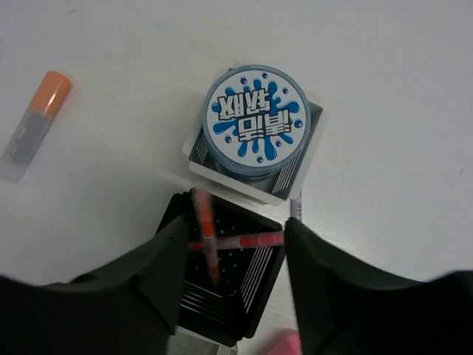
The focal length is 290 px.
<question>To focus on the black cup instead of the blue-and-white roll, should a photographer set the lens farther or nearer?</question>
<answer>farther</answer>
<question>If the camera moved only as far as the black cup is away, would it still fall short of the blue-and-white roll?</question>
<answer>no</answer>
